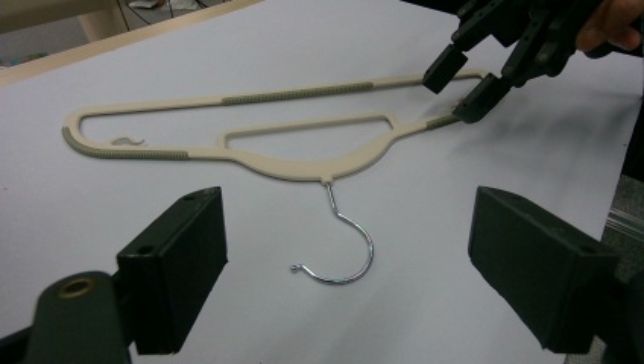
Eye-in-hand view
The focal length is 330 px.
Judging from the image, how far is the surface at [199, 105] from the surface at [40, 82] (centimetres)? 17.7 centimetres.
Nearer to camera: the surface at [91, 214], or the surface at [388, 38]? The surface at [91, 214].
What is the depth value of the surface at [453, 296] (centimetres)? 18.7 centimetres.
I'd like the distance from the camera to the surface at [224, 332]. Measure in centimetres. 16.9 centimetres.
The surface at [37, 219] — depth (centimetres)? 21.5 centimetres.
